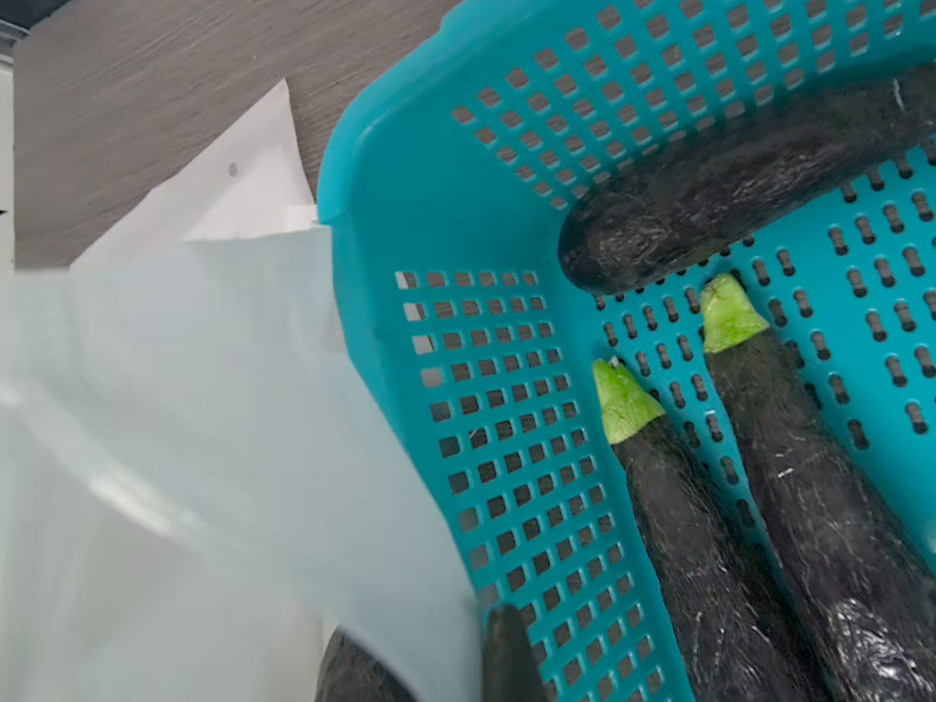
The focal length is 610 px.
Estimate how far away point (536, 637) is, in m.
0.189
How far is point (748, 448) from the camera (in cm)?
20.3
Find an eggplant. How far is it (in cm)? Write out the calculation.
Pixel: (885, 629)
Edge pixels: (793, 595), (903, 528)
Size in the image = √((903 - 793)² + (595 - 528)²) = 129 px
Actual size ≈ 3.7 cm
Distance from the camera = focal length × actual size / size in the image = 610 × 3.7 / 129 = 17.5 cm
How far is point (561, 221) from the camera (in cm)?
25.7
